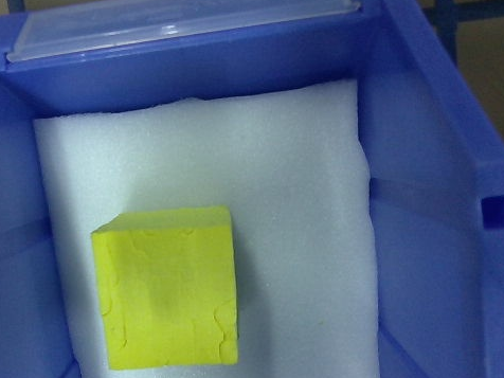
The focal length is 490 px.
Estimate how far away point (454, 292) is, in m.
0.173
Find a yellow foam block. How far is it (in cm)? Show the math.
Location: (164, 262)
Edges: (99, 293), (234, 284)
Span in pixels = √((234 − 99)² + (293 − 284)²) = 135 px
Actual span ≈ 5.7 cm
Depth = focal length × actual span / span in pixels = 490 × 5.7 / 135 = 20.7 cm
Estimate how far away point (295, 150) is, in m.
0.254
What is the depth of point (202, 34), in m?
0.214
